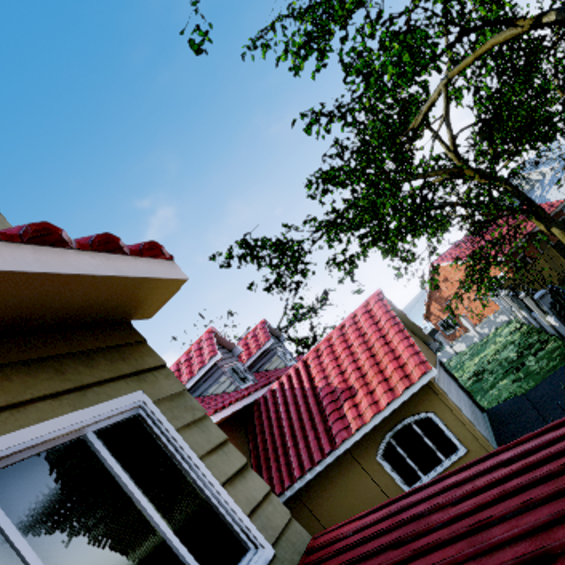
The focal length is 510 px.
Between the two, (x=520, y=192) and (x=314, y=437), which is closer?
(x=314, y=437)

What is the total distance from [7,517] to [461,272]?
4073 centimetres

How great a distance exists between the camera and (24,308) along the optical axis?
2.93 metres

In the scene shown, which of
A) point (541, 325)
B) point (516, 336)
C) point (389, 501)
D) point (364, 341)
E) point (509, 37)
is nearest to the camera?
point (389, 501)

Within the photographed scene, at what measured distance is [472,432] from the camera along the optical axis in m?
12.6

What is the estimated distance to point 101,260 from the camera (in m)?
3.39

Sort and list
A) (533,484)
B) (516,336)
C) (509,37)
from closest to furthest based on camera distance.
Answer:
(533,484), (509,37), (516,336)

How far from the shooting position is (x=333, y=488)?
1367 centimetres

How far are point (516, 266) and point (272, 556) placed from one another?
3812 cm

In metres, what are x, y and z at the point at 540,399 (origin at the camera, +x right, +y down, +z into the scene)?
(8.31, 3.80, 15.60)

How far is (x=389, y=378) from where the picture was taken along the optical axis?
13.4 meters

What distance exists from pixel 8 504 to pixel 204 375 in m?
17.1

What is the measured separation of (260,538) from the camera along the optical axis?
10.5 ft

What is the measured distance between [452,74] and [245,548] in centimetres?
1276

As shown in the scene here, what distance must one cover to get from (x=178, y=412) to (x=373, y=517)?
156cm

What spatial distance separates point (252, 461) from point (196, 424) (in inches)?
494

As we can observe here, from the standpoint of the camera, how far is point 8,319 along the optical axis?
2907 mm

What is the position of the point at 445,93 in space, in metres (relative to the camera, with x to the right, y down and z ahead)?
(4.17, -4.68, 13.28)

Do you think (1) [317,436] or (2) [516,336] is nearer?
(1) [317,436]

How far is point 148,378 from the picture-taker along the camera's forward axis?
369 cm

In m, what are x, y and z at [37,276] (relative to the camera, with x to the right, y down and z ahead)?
(-1.26, -0.01, 2.78)

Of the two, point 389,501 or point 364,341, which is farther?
point 364,341

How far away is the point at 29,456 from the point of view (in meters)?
2.49
